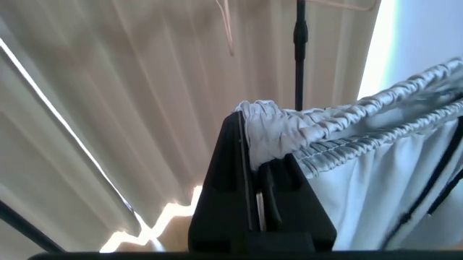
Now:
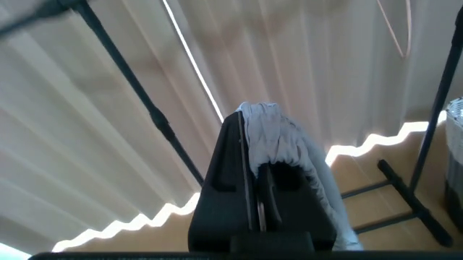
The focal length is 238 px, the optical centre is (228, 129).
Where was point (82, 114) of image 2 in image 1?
out of view
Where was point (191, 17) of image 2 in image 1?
[18, 20]
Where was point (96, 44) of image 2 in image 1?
out of view
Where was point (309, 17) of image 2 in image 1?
[176, 35]
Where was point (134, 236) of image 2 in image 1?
out of view
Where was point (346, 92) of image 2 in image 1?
[228, 114]
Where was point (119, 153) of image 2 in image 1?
out of view
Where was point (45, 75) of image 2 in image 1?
out of view
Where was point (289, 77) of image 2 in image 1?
[165, 98]
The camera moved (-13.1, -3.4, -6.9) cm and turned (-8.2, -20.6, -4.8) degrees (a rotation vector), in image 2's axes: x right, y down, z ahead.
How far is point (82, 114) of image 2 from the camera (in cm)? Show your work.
Match in image 1: out of view, so can't triangulate
Depth ≈ 87.1 cm
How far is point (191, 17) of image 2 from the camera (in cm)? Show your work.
Match in image 1: (18, 20)
Lens distortion: small
Corrected for the turn = (18, 20) rotated by (8.2, 20.6, 4.8) degrees = (137, -9)
Shift in x = 137 - 191 = -54 px
Pixels from centre = 137 - 228 = -91 px
Depth = (focal length × move right - pixels from centre × move ahead) / shift = (238 × (-13.1) - (-91) × (-6.9)) / (-54) = (-3117.8 - 627.9) / (-54) = -3745.7 / (-54) = 69.4 cm
